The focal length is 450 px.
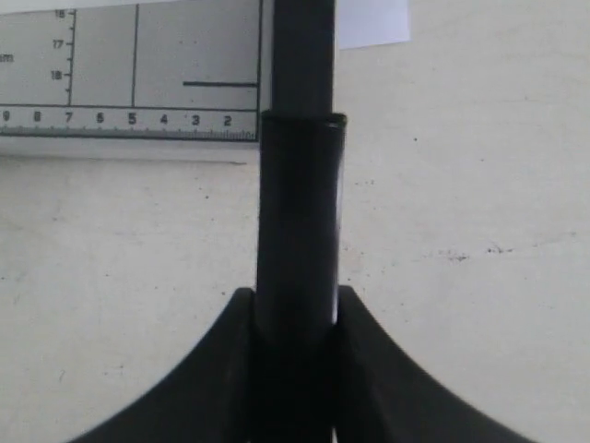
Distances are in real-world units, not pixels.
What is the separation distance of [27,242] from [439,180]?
0.529 ft

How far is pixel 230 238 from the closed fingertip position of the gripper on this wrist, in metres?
0.063

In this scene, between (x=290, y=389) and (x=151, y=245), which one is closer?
(x=290, y=389)

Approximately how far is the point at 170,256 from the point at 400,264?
0.089 m

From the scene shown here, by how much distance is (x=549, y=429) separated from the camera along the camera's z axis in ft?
0.553

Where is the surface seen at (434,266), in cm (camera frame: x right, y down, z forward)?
(5.3, 2.4, 17.3)

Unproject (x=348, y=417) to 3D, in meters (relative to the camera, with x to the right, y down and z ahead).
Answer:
(0.008, 0.031, 0.065)

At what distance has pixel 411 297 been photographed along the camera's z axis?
17.3cm

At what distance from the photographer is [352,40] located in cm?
17.6

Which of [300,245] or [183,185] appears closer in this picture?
[300,245]

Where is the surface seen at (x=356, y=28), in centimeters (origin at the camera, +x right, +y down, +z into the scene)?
(2.4, -6.7, 17.7)

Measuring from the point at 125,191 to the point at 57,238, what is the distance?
32 mm

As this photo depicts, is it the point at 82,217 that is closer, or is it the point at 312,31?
the point at 312,31

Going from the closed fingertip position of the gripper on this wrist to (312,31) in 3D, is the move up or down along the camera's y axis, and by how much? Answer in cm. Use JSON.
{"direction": "up", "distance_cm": 6.8}

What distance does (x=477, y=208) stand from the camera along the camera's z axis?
0.173 m

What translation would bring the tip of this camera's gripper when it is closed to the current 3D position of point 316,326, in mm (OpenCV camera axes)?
(5, -6, -27)

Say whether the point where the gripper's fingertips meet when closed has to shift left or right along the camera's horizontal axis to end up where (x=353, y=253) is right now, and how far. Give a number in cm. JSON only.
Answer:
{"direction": "right", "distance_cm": 2.3}

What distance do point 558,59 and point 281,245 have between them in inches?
5.70

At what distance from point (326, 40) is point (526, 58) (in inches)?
4.45

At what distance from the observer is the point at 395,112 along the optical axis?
175mm

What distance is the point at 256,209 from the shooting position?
0.577 ft

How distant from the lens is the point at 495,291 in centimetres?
17.1

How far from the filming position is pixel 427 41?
0.176 m

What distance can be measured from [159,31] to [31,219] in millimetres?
93

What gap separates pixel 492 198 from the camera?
17.3 cm
